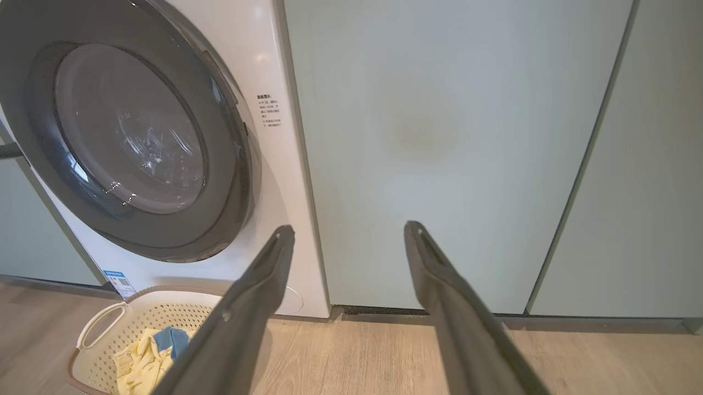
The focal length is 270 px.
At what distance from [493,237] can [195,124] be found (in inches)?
20.80

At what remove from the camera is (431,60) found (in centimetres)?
34.9

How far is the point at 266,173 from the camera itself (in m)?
0.462

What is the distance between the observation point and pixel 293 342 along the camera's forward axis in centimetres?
63.0

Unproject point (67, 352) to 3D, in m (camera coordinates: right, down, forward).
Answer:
(-0.731, 0.401, 0.650)

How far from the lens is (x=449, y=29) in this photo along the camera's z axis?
32.9 centimetres

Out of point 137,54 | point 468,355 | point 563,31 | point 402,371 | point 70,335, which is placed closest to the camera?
point 468,355

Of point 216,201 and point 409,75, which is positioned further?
point 216,201

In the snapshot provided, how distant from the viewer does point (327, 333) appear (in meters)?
0.645

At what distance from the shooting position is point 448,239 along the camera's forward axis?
48.7 cm

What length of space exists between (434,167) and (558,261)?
1.005 ft

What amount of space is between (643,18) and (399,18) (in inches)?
11.56

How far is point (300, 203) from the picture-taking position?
19.04 inches

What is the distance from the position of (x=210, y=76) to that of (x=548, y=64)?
17.61 inches

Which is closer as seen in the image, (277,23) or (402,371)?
(277,23)

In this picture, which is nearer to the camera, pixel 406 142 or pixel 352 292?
pixel 406 142

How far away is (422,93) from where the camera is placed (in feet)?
1.215

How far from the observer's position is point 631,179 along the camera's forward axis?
1.294 feet

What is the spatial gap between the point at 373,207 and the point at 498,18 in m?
0.313

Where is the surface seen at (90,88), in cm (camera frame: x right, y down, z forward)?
(-44.6, -18.8, 44.2)

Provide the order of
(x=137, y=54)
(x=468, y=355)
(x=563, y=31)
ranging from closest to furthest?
(x=468, y=355), (x=563, y=31), (x=137, y=54)

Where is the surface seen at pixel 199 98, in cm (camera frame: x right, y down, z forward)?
(-21.8, -14.4, 38.7)

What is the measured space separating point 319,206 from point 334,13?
0.290m
